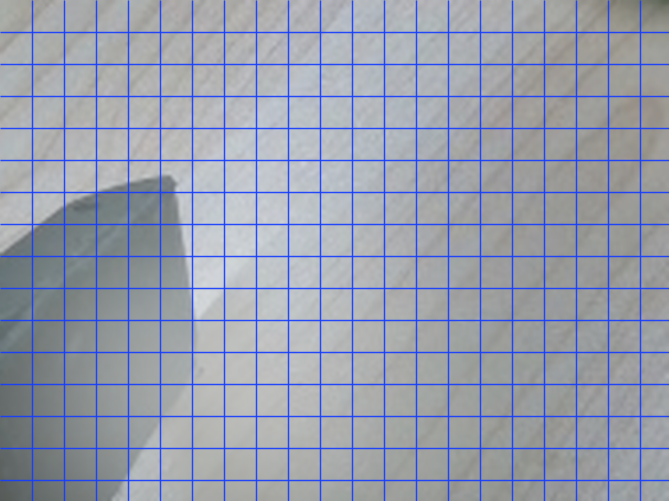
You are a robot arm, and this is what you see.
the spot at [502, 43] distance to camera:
114 millimeters
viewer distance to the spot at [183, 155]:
114 millimeters
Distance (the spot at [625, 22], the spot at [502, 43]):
20 millimeters
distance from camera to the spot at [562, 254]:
99 millimeters
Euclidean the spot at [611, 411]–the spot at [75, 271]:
63 millimeters
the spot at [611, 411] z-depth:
91 millimeters
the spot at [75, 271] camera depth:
69 millimeters
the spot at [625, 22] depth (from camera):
112 millimeters
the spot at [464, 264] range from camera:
101 millimeters
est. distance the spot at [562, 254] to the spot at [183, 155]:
56 millimeters
